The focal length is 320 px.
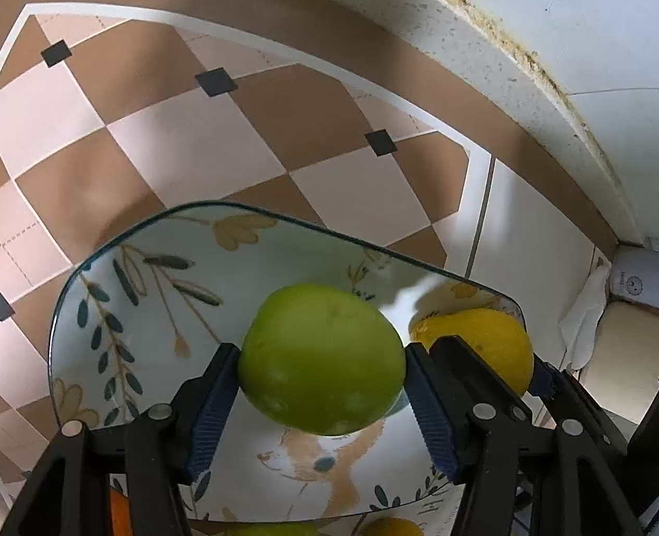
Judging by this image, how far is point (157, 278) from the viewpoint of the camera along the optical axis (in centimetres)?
10.6

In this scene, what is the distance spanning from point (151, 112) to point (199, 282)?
73 mm

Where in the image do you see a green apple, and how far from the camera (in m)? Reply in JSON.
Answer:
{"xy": [322, 359], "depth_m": 0.090}

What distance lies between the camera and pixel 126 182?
106mm

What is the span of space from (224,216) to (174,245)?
0.021m

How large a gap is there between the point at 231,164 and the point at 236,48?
2.11 inches

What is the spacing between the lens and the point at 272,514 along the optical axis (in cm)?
13.7

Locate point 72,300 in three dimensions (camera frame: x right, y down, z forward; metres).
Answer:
(-0.088, 0.012, 0.083)

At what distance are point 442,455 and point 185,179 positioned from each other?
0.428 ft

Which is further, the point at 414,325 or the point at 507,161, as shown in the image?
the point at 507,161

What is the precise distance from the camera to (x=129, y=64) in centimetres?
9.4

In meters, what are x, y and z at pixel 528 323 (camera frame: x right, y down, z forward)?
(0.169, 0.047, 0.231)

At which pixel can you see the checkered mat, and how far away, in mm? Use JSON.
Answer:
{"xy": [192, 129], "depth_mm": 113}

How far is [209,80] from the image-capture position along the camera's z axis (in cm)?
11.0

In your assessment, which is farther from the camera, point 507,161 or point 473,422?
point 507,161

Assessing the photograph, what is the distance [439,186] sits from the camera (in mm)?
165

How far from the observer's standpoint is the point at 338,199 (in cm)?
14.3

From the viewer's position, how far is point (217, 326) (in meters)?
0.125

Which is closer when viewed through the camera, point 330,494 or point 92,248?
point 92,248

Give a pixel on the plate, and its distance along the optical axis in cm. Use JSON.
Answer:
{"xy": [118, 306], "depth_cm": 10.1}
